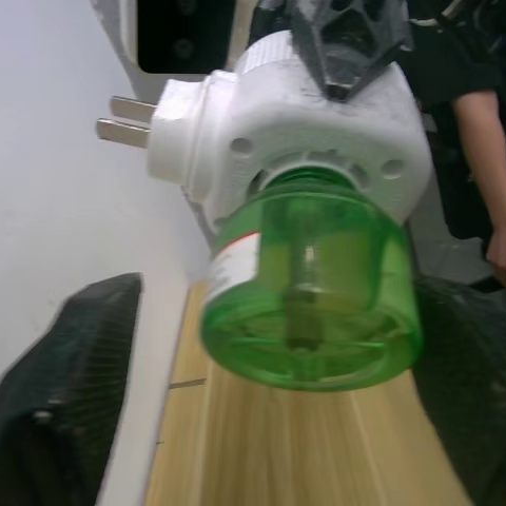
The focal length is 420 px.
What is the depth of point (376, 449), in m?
0.316
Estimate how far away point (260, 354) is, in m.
0.085
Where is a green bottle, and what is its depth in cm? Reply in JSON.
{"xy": [310, 310], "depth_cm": 7.3}
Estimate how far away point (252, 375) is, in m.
0.091
